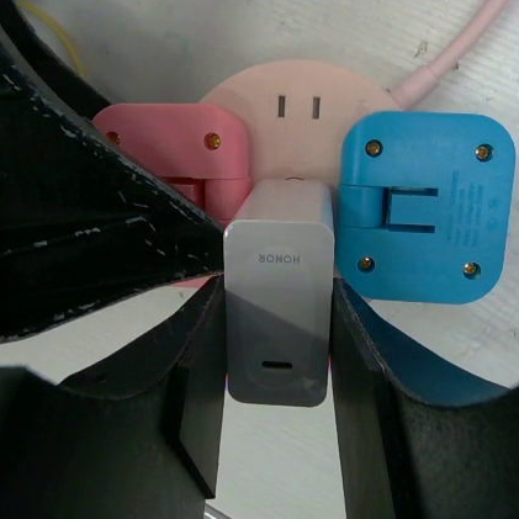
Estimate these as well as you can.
Prompt: How far should the jaws open to grab the white charger? Use centimeters.
Response: It's about 2.8 cm across.

Prompt: How far should the jaws open to grab the blue plug at (425, 176)? Use centimeters.
Response: It's about 5.6 cm across.

Prompt: Actual length of the white charger, please. Use centimeters.
Response: Around 7.1 cm long.

